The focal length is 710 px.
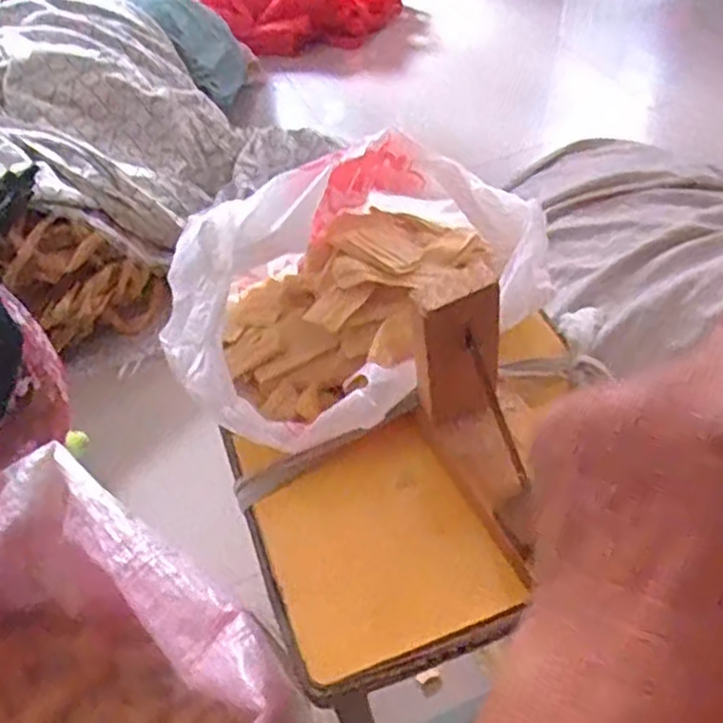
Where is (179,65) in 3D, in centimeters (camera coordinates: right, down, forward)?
(-30.7, -49.9, 119.7)

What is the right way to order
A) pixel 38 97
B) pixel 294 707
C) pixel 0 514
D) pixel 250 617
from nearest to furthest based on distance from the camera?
1. pixel 294 707
2. pixel 250 617
3. pixel 0 514
4. pixel 38 97

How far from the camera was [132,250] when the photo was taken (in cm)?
102.4

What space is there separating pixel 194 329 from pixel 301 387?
0.10m

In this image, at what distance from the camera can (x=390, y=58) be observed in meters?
1.56

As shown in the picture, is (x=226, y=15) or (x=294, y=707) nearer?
(x=294, y=707)

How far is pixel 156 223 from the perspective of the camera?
103.7 cm

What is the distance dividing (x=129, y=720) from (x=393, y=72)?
1.43m

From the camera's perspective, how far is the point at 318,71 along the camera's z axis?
163.5 cm

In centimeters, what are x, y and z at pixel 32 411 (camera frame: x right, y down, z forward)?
(-30.3, 4.6, 65.6)

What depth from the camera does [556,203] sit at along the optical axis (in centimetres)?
89.0

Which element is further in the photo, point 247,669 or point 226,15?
point 226,15

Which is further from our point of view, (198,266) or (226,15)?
(226,15)

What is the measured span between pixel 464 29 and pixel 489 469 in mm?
1335

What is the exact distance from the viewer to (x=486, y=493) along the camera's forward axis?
1.275ft

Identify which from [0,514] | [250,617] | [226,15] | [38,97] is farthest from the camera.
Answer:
[226,15]

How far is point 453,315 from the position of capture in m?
0.35

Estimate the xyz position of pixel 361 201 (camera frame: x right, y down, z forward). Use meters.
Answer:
(0.000, -0.112, 0.498)

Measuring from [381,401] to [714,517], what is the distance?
0.25 m

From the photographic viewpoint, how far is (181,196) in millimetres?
1111

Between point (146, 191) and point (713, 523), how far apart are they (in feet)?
3.33

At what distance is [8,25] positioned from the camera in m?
1.15

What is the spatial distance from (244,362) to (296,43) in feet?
4.34
